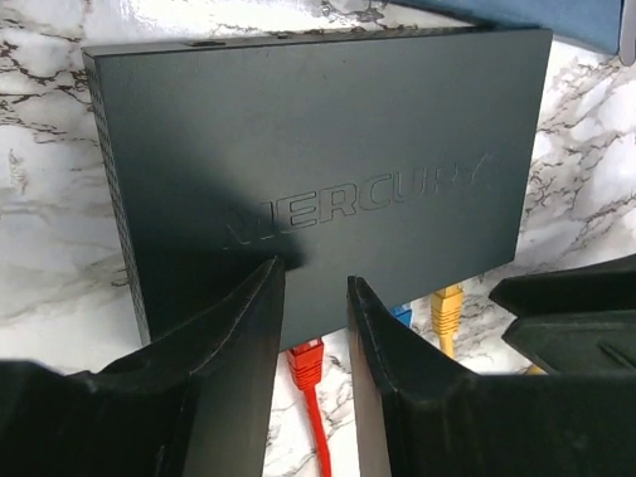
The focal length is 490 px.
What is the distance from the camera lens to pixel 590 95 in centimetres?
24.6

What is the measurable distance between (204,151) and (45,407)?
97 mm

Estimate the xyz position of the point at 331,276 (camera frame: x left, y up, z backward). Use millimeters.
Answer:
(-5, -13, -167)

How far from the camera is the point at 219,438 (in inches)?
3.03

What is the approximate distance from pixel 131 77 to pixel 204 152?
2.5cm

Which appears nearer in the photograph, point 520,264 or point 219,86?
point 219,86

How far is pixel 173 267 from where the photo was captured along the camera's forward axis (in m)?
0.135

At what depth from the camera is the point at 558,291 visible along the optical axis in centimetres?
23.6

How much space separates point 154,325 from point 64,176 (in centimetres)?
4.8

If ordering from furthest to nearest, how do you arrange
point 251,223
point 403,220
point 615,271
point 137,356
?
point 615,271 > point 403,220 > point 251,223 > point 137,356

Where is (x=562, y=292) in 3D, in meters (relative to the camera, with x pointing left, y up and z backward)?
(-0.119, -0.026, -0.236)

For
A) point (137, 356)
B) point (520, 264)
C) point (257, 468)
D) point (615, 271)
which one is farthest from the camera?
point (520, 264)

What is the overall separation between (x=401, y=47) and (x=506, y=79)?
5.2cm

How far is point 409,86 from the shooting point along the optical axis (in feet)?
0.504

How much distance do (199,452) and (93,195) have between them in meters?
0.100

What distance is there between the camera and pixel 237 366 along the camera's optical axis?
0.091 m

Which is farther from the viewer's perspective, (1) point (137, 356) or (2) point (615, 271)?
(2) point (615, 271)

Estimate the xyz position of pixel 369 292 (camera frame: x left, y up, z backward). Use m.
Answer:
(-0.013, -0.014, -0.125)

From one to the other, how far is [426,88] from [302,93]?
0.046m

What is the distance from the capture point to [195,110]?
12.2cm

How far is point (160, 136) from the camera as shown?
0.395 ft

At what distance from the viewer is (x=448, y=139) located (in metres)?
0.171

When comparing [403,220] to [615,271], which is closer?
[403,220]
